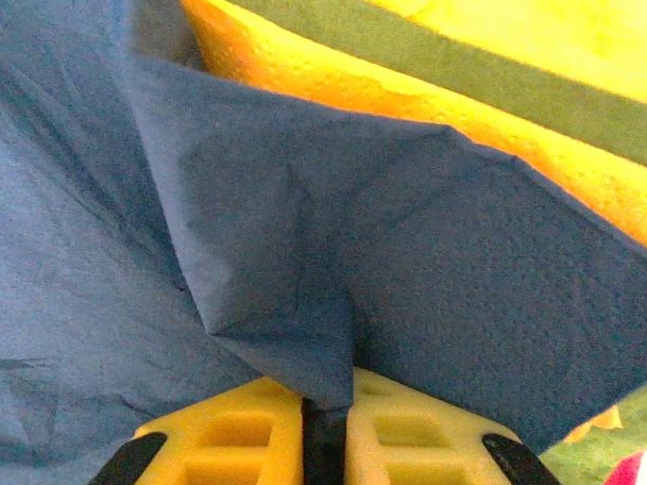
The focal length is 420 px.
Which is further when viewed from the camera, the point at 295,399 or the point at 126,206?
the point at 126,206

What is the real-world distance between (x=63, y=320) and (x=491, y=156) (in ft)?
0.348

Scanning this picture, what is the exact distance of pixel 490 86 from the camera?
88 millimetres

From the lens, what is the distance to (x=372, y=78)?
0.086 m

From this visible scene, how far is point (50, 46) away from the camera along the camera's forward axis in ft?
0.310

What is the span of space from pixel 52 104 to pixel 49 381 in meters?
0.068

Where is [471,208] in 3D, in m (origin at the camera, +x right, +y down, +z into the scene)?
(0.030, -0.007, 0.084)

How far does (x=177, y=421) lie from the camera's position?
6.8 cm

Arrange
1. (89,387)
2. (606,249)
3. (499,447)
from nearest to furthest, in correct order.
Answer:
(499,447) < (606,249) < (89,387)

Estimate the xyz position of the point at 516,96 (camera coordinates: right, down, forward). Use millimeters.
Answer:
(41, -31, 88)

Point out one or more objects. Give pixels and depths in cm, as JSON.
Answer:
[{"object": "blue napkin", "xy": [300, 250], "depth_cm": 8.5}]

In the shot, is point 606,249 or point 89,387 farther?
point 89,387

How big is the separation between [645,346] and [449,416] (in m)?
0.043

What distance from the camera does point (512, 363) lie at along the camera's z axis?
0.082m

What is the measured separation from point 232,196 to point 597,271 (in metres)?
0.072

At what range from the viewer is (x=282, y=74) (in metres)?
0.089

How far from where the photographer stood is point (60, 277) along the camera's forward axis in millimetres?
101

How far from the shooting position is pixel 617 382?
8.1cm
